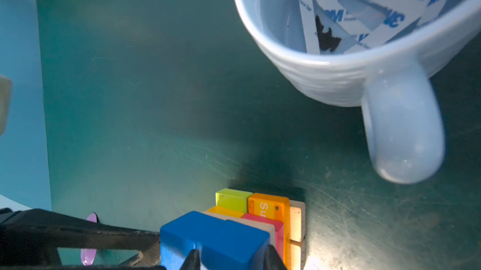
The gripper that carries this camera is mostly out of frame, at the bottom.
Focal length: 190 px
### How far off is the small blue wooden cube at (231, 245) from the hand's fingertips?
roughly 6 mm

